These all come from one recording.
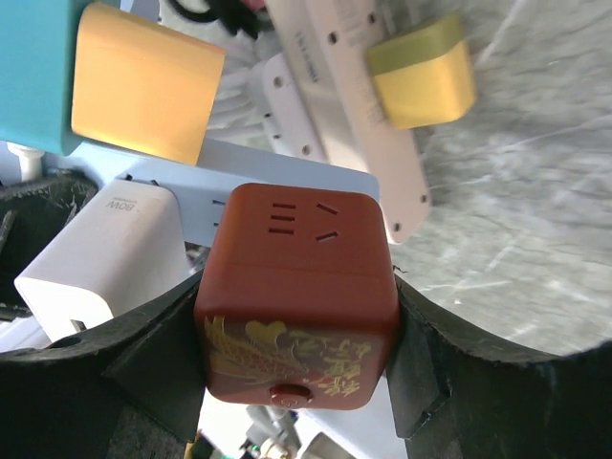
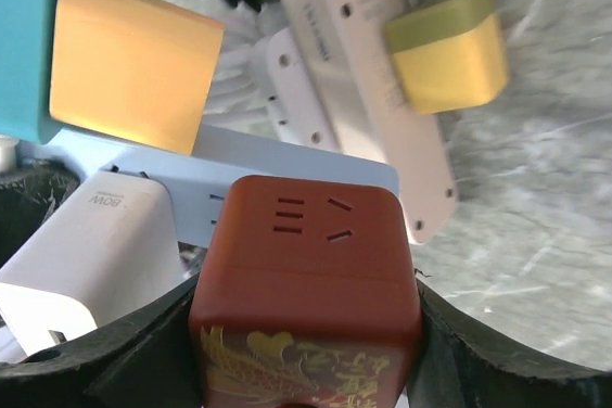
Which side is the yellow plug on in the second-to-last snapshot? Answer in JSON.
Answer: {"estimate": "right"}
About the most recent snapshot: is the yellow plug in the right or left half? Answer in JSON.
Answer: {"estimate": "right"}
